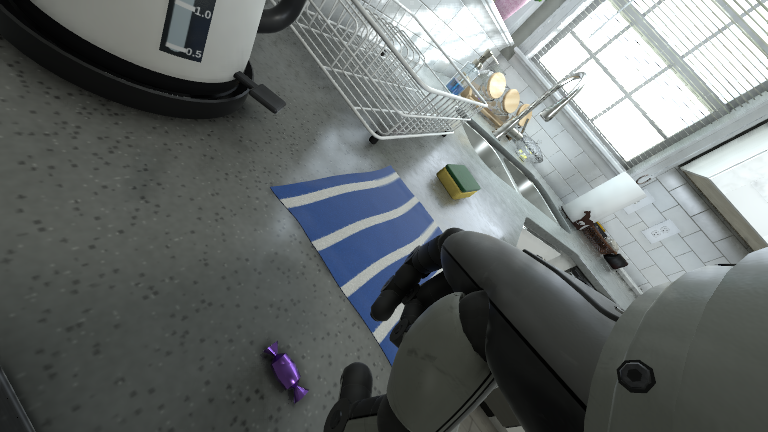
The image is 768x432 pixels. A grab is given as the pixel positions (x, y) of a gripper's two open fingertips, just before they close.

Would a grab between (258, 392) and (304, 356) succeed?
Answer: Yes

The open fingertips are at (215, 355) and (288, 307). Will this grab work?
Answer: No

